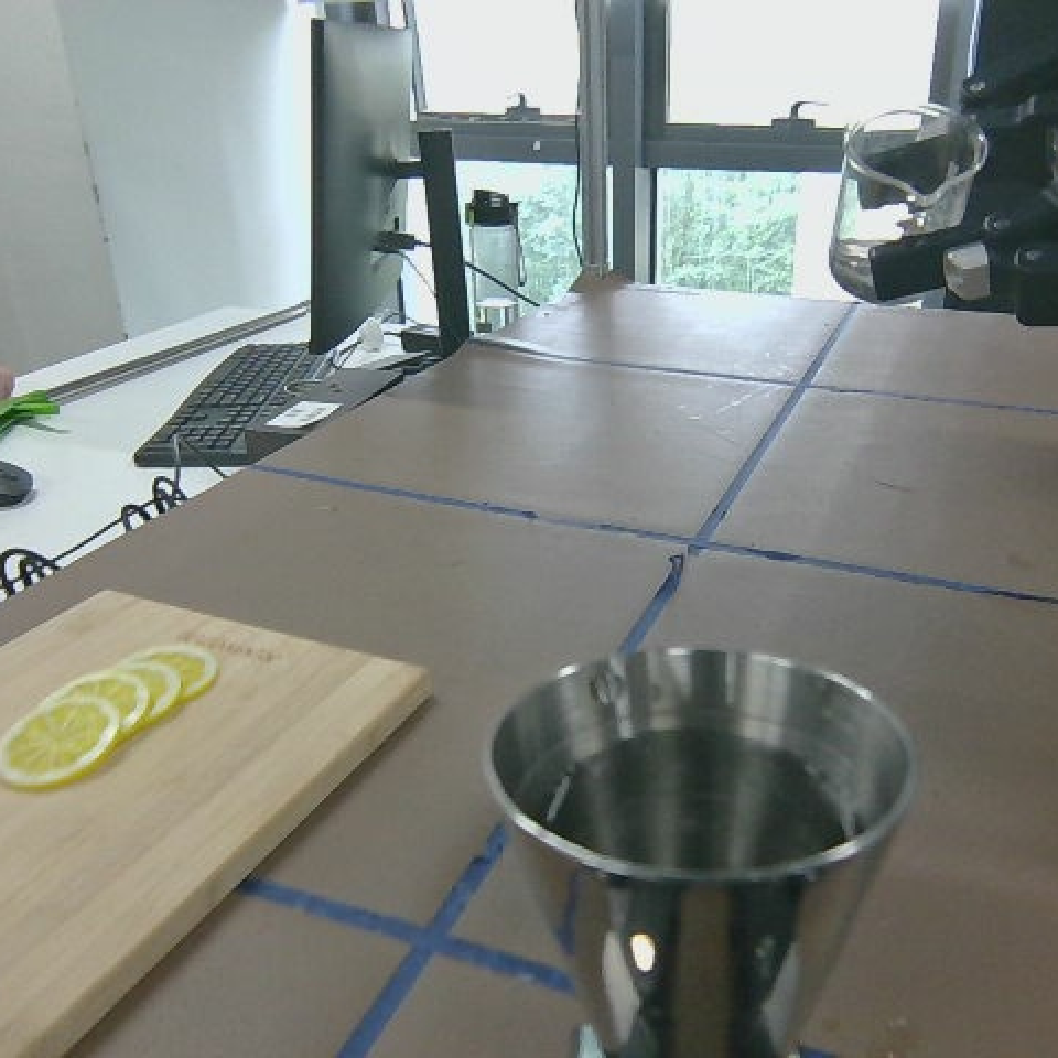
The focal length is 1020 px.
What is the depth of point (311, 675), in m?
0.56
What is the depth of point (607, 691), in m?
0.23
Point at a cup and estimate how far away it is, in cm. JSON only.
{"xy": [911, 164], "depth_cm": 36.5}
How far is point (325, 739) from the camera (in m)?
0.51
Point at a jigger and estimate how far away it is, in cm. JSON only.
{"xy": [671, 913], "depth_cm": 17.2}
